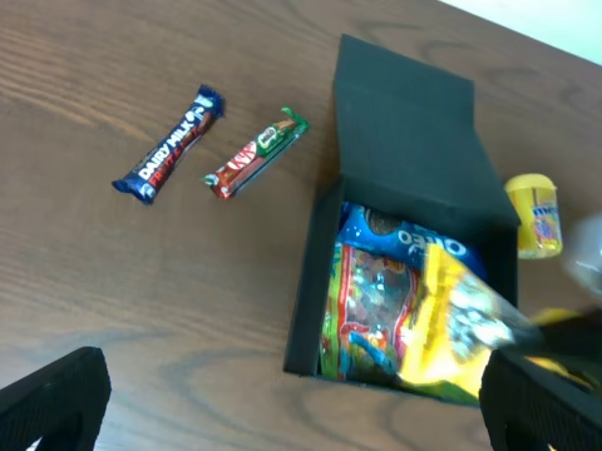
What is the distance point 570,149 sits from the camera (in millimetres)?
588

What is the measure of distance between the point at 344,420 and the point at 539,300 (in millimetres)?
287

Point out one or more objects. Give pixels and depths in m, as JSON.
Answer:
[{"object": "Haribo packet", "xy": [370, 318], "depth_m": 0.399}]

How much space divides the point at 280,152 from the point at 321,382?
24.4 centimetres

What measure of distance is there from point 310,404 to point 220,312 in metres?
0.122

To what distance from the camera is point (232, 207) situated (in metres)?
0.419

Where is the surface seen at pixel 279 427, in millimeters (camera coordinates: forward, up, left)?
(373, -186, 20)

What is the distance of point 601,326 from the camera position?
0.237 m

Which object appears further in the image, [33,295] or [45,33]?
[45,33]

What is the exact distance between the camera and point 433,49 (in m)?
0.566

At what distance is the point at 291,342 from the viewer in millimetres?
388

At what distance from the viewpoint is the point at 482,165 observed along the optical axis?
0.475 meters

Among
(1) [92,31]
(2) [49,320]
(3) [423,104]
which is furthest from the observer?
(3) [423,104]

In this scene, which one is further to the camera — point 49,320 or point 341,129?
point 341,129

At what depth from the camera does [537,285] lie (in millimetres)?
503

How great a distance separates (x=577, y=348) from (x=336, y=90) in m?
0.354

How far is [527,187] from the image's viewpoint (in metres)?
0.473

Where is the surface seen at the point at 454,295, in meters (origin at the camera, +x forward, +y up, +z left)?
(0.297, -0.050, -0.111)
